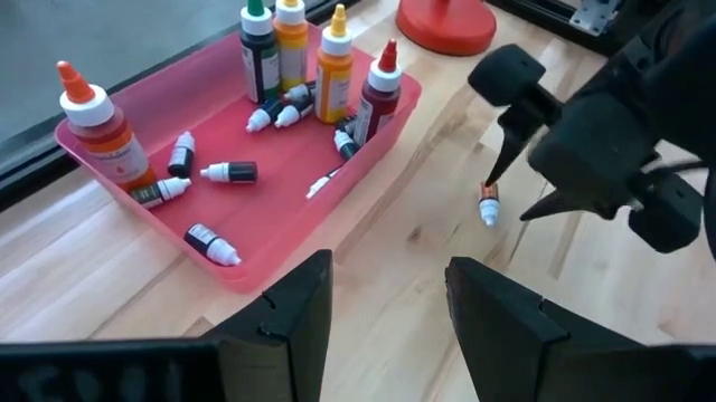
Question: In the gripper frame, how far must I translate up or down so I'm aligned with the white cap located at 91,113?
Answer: 3.1 centimeters up in the tool frame.

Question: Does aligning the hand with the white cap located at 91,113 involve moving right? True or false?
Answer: False.

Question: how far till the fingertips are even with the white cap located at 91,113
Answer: That'd be 14.9 centimeters.

